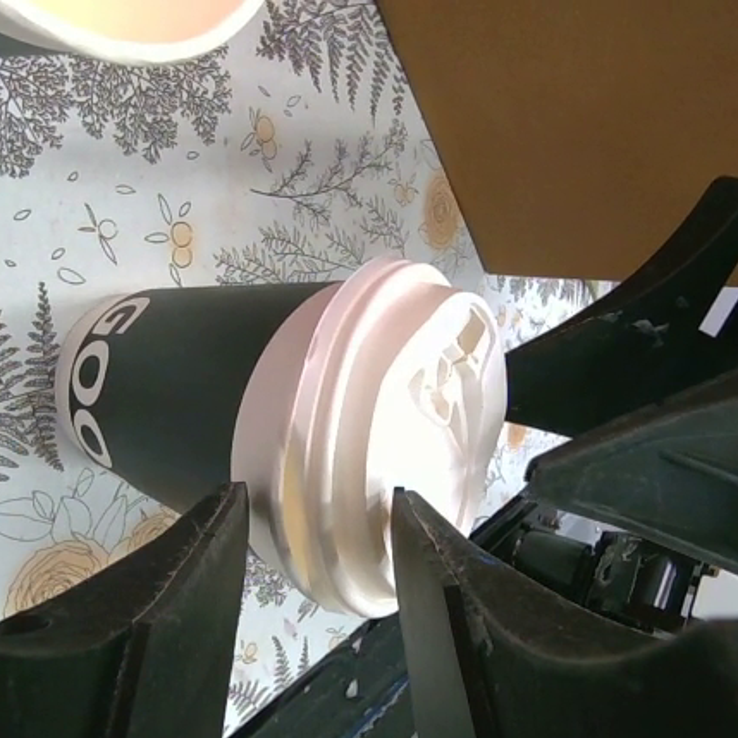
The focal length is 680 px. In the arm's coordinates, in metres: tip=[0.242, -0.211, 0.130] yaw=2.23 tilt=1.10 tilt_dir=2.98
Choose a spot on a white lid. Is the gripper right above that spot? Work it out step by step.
White lid: pixel (375, 396)
Going straight down, the gripper lands at: (319, 500)
Offset right in the picture ≈ 0.003 m
Offset up in the picture ≈ 0.024 m
Picture right, in the arm's axes = (cos(yaw), sin(yaw)) = (cos(2.23), sin(2.23)) = (-0.612, 0.790)
Picture up, in the arm's axes = (-sin(yaw), cos(yaw)) = (-0.790, -0.612)
Move = offset right * picture right + offset up * picture up = 0.003 * (-0.612, 0.790) + 0.024 * (-0.790, -0.612) = (-0.021, -0.012) m
Goal = tip + move = (0.242, -0.211) + (-0.021, -0.012) = (0.221, -0.223) m
Distance to move = sqrt((-0.021)^2 + (-0.012)^2) = 0.024 m
Lined up (within 0.02 m)? 0.024 >= 0.02, so no
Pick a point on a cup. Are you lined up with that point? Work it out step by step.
Cup: pixel (329, 396)
Going straight down, the gripper lands at: (319, 500)
Offset right in the picture ≈ -0.003 m
Offset up in the picture ≈ 0.024 m
Picture right, in the arm's axes = (cos(yaw), sin(yaw)) = (cos(2.23), sin(2.23)) = (-0.612, 0.790)
Picture up, in the arm's axes = (-sin(yaw), cos(yaw)) = (-0.790, -0.612)
Move = offset right * picture right + offset up * picture up = -0.003 * (-0.612, 0.790) + 0.024 * (-0.790, -0.612) = (-0.017, -0.017) m
Goal = tip + move = (0.242, -0.211) + (-0.017, -0.017) = (0.225, -0.228) m
Distance to move = sqrt((-0.017)^2 + (-0.017)^2) = 0.024 m
Lined up (within 0.02 m)? 0.024 >= 0.02, so no
